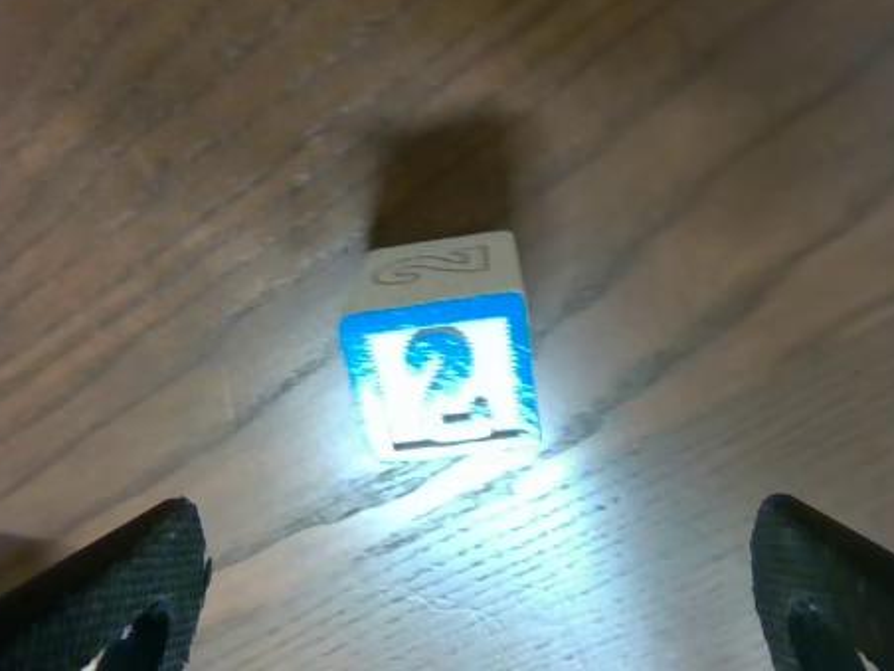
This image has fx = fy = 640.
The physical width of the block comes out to 2.9 cm.
